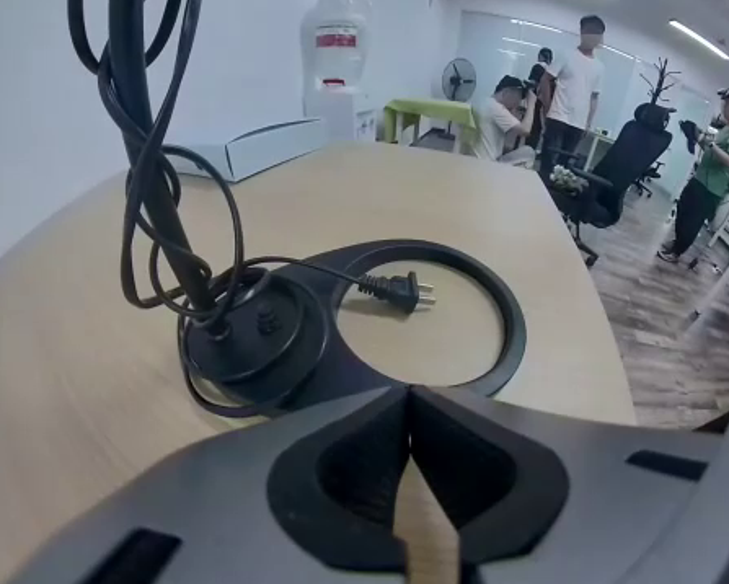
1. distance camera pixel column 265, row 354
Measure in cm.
12.9 centimeters
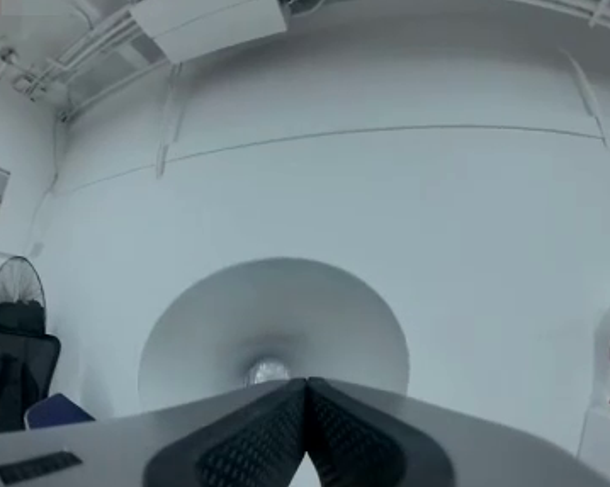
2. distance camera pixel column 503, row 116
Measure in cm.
103.4 centimeters
